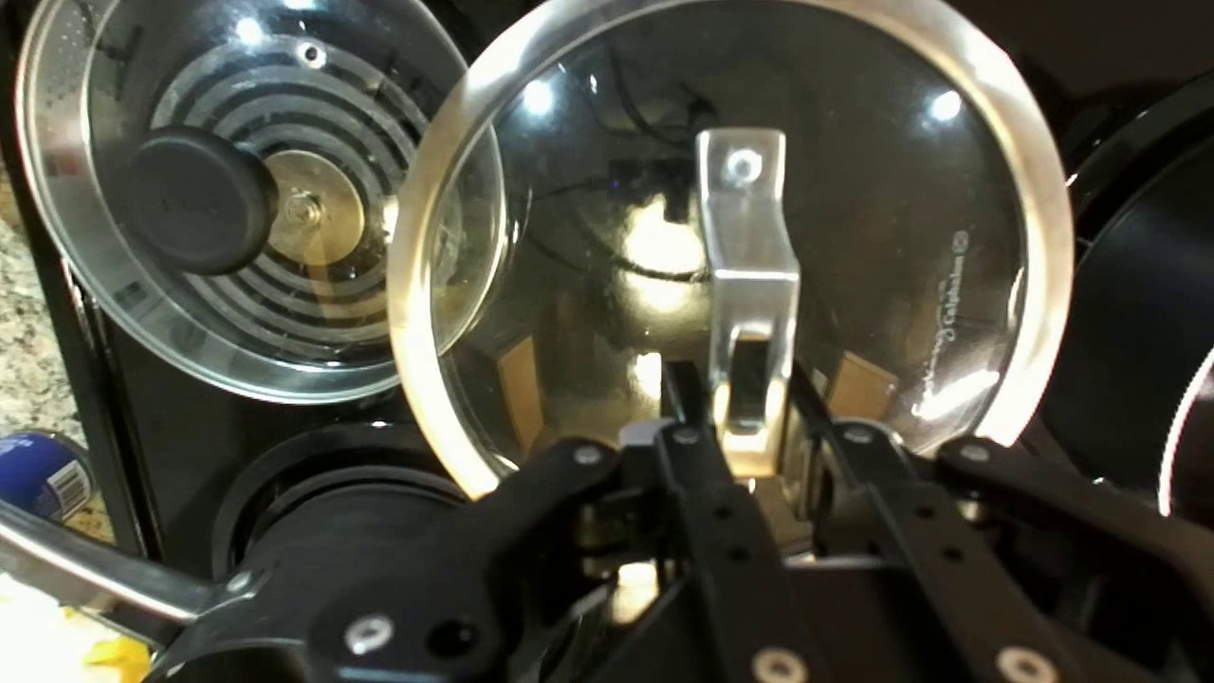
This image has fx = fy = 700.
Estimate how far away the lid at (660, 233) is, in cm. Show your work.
Physical size ≈ 17.6 cm
Endpoints: (390, 259), (1065, 195)
Apparent size = √((1065 - 390)² + (259 - 195)²) = 678 px
Depth = focal length × physical size / apparent size = 700 × 17.6 / 678 = 18.2 cm
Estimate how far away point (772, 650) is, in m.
0.07
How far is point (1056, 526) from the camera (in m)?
0.11
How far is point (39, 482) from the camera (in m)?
0.42
